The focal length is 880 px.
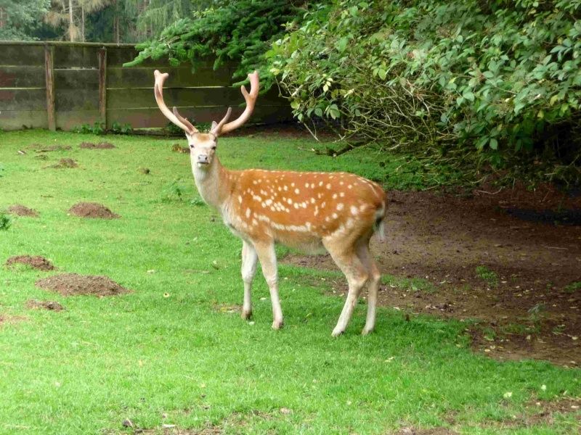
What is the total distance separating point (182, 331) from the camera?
6512 mm

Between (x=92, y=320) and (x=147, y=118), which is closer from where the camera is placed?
(x=92, y=320)

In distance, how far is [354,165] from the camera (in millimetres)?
14484

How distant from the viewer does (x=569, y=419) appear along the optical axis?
5.00 m

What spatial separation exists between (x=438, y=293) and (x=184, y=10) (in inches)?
692

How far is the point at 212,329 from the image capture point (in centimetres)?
664

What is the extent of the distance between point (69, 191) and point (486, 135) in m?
7.22

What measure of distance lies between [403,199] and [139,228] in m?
4.13

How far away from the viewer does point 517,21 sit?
19.4 feet

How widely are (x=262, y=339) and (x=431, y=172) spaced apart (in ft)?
17.4

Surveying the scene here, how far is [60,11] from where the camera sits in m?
32.9

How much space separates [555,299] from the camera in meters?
8.15

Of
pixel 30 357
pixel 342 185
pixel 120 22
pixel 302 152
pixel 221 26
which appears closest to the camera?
pixel 30 357

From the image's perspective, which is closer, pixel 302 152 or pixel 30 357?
pixel 30 357

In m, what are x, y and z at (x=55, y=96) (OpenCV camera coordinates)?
(-4.54, -2.34, 16.95)

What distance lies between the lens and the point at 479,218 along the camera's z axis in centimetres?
1159

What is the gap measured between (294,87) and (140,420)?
4.87 m

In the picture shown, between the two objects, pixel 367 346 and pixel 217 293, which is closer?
pixel 367 346

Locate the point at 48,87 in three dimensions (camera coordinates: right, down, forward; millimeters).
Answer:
(-4626, -2490, 16766)

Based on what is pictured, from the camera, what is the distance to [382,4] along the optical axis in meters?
7.38

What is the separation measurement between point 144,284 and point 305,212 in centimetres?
184

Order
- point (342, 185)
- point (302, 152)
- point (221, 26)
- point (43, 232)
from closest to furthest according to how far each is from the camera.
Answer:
point (342, 185), point (43, 232), point (221, 26), point (302, 152)

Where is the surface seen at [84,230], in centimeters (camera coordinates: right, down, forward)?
(-232, 14, 991)
